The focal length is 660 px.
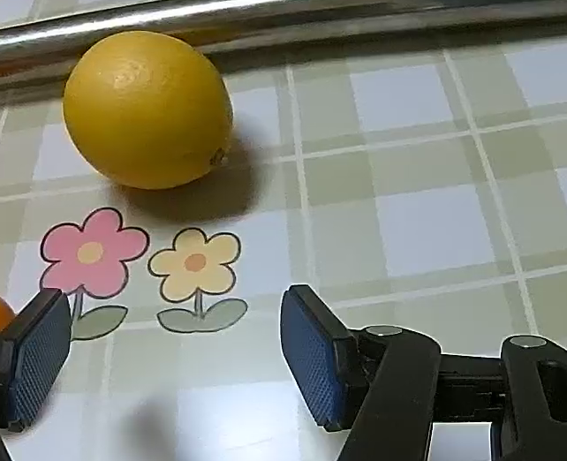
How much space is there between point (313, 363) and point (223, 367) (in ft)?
0.316

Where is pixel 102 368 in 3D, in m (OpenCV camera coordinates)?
(-0.059, 0.047, 0.210)

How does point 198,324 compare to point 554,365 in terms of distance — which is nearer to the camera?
point 554,365

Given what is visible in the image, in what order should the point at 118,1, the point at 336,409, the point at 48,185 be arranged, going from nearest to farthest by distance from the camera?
1. the point at 336,409
2. the point at 48,185
3. the point at 118,1

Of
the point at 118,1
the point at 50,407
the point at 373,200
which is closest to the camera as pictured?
the point at 50,407

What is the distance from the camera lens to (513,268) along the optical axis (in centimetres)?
20.8

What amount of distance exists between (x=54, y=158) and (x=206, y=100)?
0.290 ft

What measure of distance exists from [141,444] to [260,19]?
0.568ft

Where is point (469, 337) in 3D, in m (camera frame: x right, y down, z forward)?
(0.058, 0.034, 0.197)

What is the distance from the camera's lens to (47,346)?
11.2cm

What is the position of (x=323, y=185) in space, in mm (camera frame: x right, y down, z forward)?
(15, -16, 239)

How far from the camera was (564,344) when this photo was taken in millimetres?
190

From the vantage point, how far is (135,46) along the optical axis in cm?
21.9

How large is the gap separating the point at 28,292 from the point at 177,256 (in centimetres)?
5.8

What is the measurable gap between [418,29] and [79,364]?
196mm

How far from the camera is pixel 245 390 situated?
200 millimetres

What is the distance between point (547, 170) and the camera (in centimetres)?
22.7

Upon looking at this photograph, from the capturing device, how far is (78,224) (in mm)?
246

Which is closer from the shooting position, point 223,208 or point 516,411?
point 516,411

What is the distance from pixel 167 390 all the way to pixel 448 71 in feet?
0.547

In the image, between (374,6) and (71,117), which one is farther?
(374,6)

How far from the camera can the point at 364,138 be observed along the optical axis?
0.249m

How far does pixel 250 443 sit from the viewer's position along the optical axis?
18.9cm
